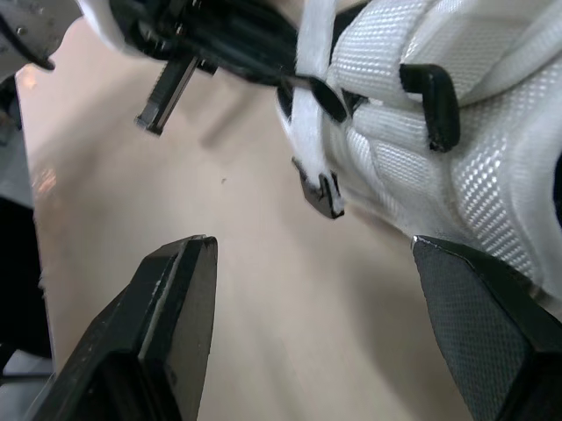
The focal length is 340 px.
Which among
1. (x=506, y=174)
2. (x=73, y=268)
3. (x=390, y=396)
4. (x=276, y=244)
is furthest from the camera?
(x=73, y=268)

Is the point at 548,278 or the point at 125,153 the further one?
the point at 125,153

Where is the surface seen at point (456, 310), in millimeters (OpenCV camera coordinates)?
(41, 23, 79)

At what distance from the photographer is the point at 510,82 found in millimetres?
63

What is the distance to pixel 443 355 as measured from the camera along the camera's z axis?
86 mm

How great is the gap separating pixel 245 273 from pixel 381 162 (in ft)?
0.237

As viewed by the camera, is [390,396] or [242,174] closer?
[390,396]

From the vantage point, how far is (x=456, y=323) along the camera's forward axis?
79mm

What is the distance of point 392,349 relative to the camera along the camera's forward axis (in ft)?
0.322

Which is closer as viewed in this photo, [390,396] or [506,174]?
[506,174]

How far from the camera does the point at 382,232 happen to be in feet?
0.383

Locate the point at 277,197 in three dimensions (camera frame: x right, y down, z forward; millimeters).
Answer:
(-2, -6, 146)

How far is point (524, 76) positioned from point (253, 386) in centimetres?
11.2

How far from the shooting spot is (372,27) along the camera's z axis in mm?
76

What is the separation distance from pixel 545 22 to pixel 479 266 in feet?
0.156

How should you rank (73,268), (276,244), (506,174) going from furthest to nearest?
(73,268), (276,244), (506,174)

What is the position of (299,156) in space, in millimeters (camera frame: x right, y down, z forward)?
(5, -19, 115)

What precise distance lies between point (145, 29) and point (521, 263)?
0.162m

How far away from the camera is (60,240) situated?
208 mm

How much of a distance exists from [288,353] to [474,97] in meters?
0.091

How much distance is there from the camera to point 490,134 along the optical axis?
0.065 meters

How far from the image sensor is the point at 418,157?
0.254ft

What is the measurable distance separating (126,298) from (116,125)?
0.216 metres
